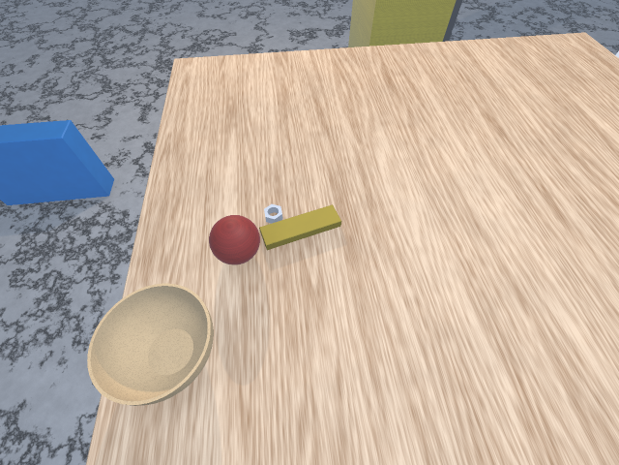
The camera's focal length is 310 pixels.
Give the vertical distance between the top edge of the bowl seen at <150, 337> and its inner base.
5.6 centimetres
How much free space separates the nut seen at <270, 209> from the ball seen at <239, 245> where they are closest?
3.3 centimetres
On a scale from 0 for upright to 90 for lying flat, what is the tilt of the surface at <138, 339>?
48°
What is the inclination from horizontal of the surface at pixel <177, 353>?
0°
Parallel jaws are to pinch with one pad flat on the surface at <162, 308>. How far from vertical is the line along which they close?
53°
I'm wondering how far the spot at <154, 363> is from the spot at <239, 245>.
16.5 centimetres
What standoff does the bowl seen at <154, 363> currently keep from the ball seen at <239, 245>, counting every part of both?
5.7 centimetres
